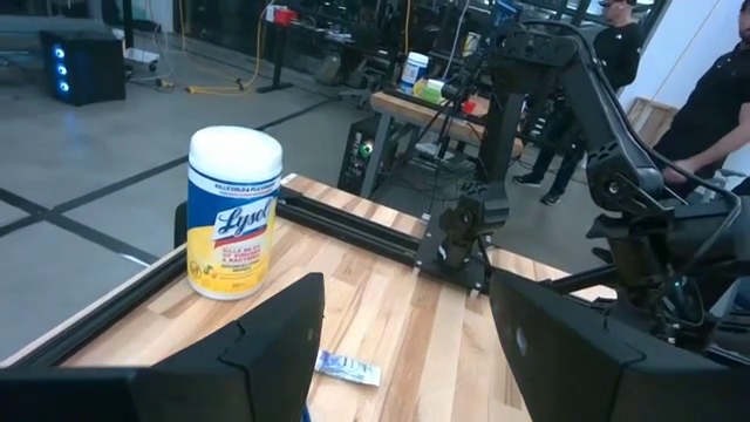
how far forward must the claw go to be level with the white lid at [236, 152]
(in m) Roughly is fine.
About 0.33 meters.
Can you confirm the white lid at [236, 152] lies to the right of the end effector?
No.
